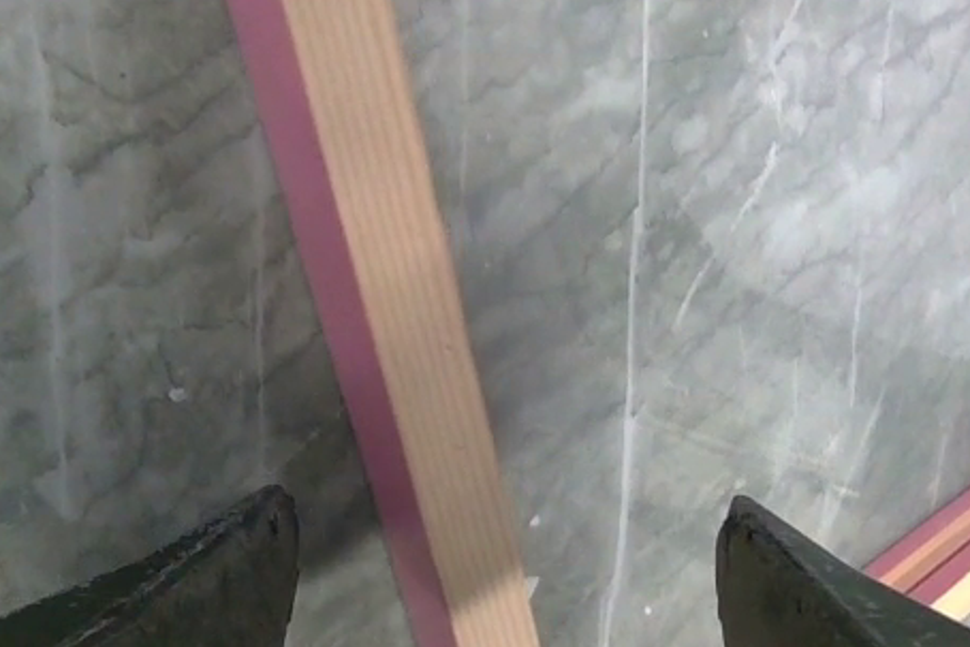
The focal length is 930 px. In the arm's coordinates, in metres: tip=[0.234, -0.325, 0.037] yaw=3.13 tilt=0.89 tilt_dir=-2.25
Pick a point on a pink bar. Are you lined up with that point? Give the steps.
Pink bar: pixel (308, 180)
Where the gripper would land if it went straight down: (479, 496)
Gap right in the image ≈ -0.026 m
Gap up in the image ≈ 0.052 m
Image right, in the arm's axes = (cos(yaw), sin(yaw)) = (cos(3.13), sin(3.13)) = (-1.000, 0.012)
Image up, in the arm's axes = (-sin(yaw), cos(yaw)) = (-0.012, -1.000)
Move = gap right · image right + gap up · image up = -0.026 · (-1.000, 0.012) + 0.052 · (-0.012, -1.000) = (0.025, -0.052) m
Target = tip + move = (0.234, -0.325) + (0.025, -0.052) = (0.259, -0.377) m
Length of the move = √(0.025² + (-0.052)²) = 0.058 m
Lined up (within 0.02 m)? 0.058 ≥ 0.02, so no
